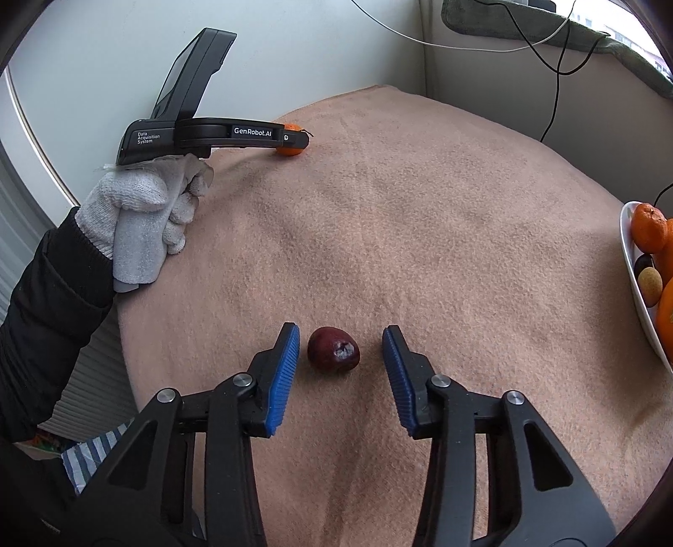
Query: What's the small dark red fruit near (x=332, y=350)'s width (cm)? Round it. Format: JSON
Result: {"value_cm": 2}
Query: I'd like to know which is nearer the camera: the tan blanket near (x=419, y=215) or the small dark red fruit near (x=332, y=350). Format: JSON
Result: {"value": "small dark red fruit"}
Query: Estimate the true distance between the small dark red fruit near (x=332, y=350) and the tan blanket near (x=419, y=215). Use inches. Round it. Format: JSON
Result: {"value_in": 4}
